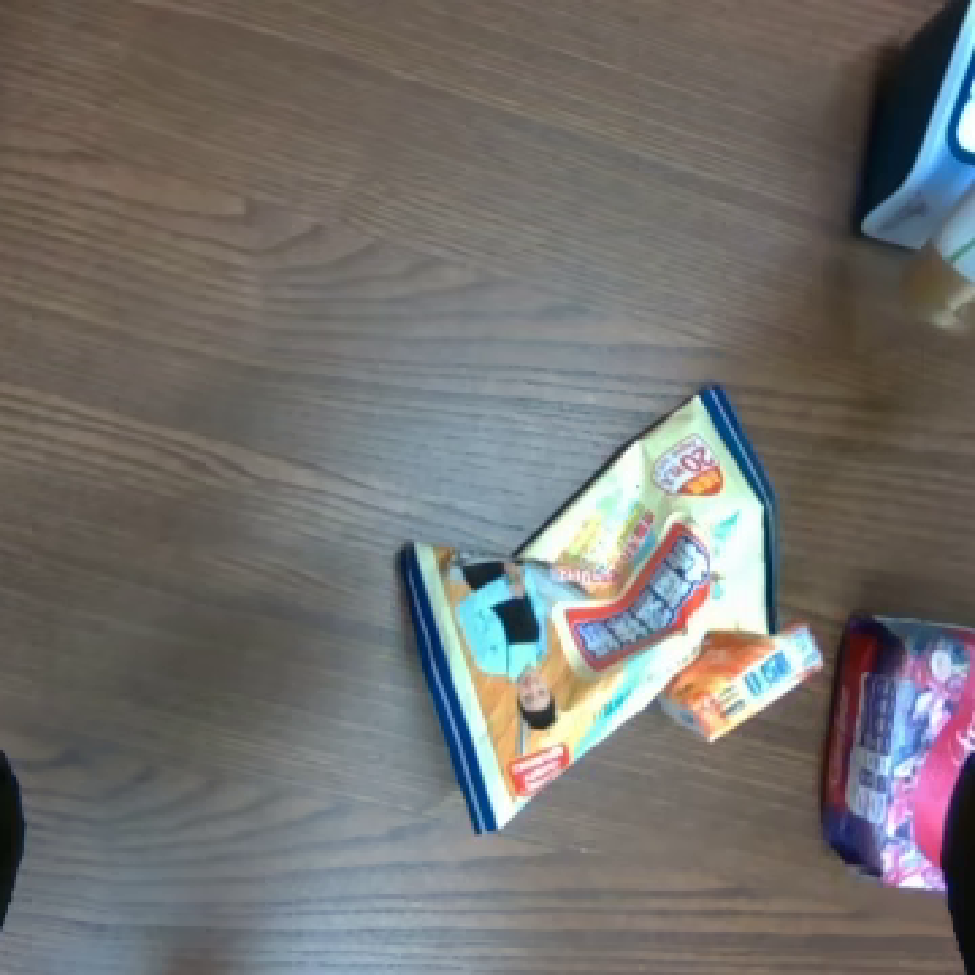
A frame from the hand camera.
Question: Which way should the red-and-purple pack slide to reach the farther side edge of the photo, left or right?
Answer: Left.

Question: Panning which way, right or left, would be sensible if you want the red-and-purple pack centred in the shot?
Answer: Right.

